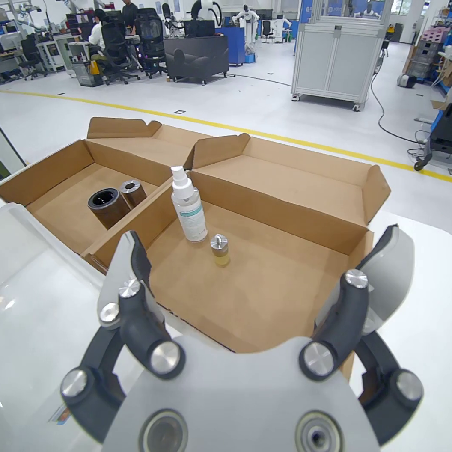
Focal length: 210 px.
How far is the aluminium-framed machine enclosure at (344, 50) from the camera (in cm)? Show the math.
Physical size ≈ 99.7 cm
Edges: (296, 42), (379, 56)
Apparent size = √((379 − 296)² + (56 − 42)²) = 84 px
Depth = focal length × physical size ÷ apparent size = 210 × 99.7 ÷ 84 = 249.2 cm
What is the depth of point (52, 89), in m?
3.62
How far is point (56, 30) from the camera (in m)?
3.77
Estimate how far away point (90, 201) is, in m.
0.33
